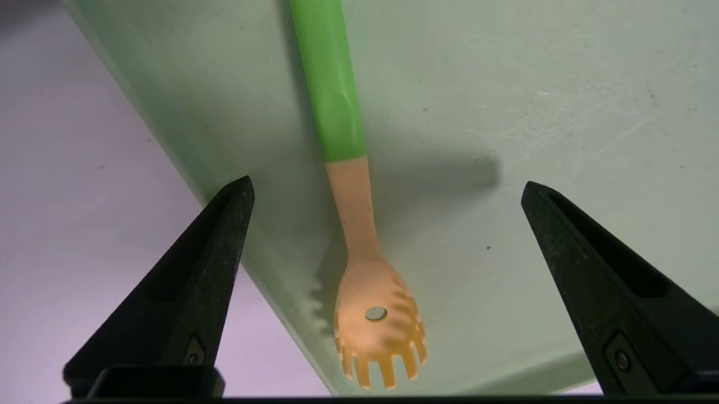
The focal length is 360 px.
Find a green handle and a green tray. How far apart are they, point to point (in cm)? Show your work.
Green handle: at (318, 17), depth ≈ 9.7 cm
Green tray: at (555, 93), depth ≈ 12.4 cm
Difference in the image plane ≈ 8.0 cm
Depth difference = 12.4 - 9.7 = 2.7 cm
Straight-line distance = √(difference in the image plane² + depth difference²) = √(8.0² + 2.7²) = 8.4 cm
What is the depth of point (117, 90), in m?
0.116
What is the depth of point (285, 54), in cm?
11.3
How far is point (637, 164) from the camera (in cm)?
13.8
